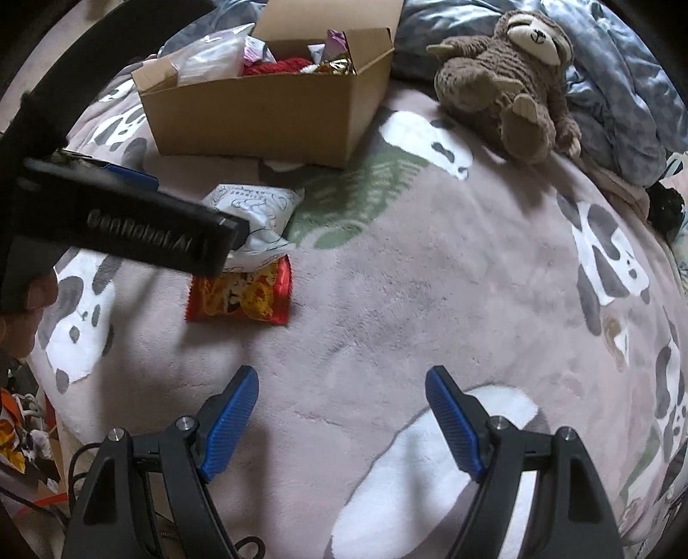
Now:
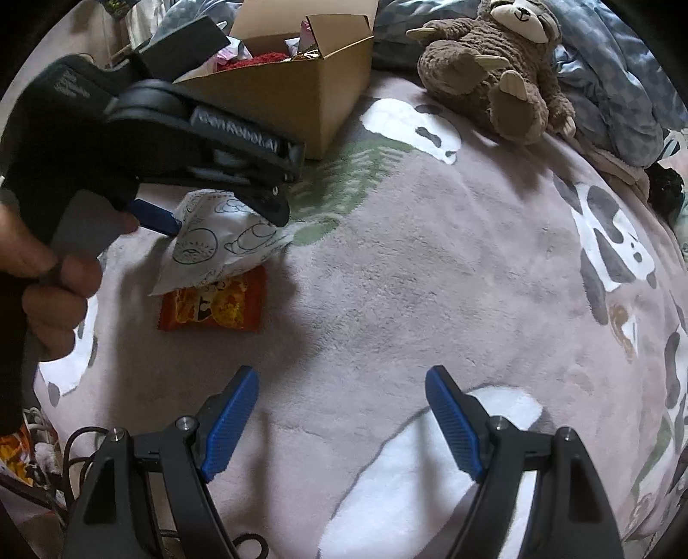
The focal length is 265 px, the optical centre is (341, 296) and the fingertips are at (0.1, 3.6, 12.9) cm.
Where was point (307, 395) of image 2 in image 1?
[329, 387]
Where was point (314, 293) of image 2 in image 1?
[338, 293]
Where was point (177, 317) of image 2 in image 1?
[205, 309]
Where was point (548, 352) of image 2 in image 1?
[544, 357]
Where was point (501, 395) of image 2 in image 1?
[500, 394]
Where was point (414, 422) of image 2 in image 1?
[424, 415]
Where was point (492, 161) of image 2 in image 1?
[500, 178]
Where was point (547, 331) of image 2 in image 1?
[544, 338]
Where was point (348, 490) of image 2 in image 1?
[363, 476]
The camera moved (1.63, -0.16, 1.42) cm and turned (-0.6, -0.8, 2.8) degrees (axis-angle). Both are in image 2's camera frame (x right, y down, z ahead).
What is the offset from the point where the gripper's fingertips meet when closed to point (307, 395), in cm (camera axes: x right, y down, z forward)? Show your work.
Match in image 1: (329, 387)
Lens distortion: too large to triangulate
Estimated depth ≈ 14.0 cm
Right of the camera ≈ -1.9 cm
Down from the camera ≈ 5.6 cm
From the fingertips = (right, down, depth) − fingertips = (-1.9, 5.6, 14.0) − (0.1, 3.6, 12.9) = (-2.0, 2.0, 1.1) cm
Is that point where the fingertips would close? no
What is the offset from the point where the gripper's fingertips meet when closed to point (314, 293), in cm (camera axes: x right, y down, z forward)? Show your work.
Match in image 1: (338, 293)
Lens distortion: small
Without the rotation = (338, 293) rotated by (0.6, 0.8, -2.8) degrees = (341, 290)
Shift in x = 341 − 314 = 27 px
Pixels from centre = 341 − 341 = 0 px
Depth = (focal length × move right − pixels from centre × move ahead) / shift = (265 × 1.63 − 0 × 1.42) / 27 = (431.95 − 0) / 27 = 431.95 / 27 = 16.0 cm
Right of the camera = (x − centre x) × depth / focal length = (314 − 341) × 16.0 / 265 = -1.6 cm
Down from the camera = (y − centre y) × depth / focal length = (293 − 296) × 16.0 / 265 = -0.2 cm
From the fingertips = (right, down, depth) − fingertips = (-1.6, -0.2, 16.0) − (0.1, 3.6, 12.9) = (-1.7, -3.8, 3.1) cm
Is that point where the fingertips would close? no
